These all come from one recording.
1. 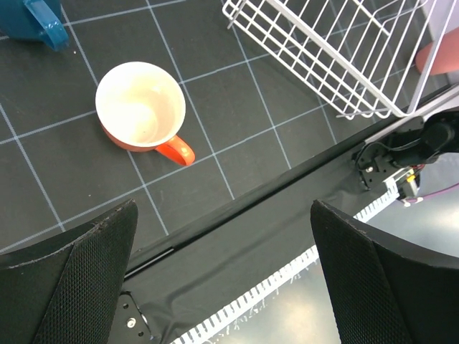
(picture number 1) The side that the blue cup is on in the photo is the left.
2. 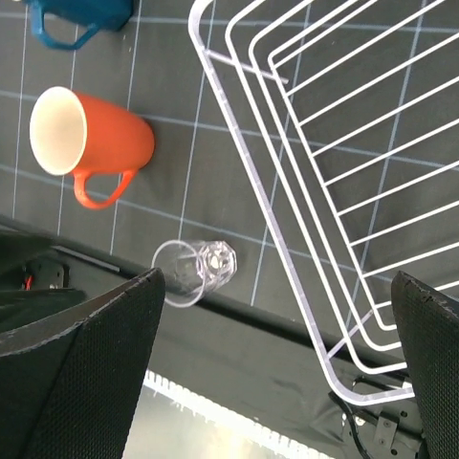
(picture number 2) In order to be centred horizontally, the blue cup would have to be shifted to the right.
